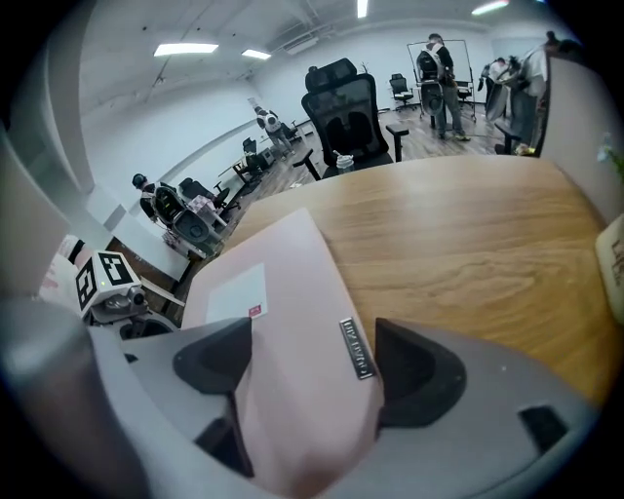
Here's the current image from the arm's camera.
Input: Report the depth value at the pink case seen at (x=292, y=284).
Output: around 11.8 centimetres
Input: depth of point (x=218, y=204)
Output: around 251.2 centimetres
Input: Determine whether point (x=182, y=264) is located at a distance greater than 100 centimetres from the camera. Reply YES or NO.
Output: YES
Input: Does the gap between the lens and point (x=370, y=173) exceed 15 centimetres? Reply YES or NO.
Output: YES
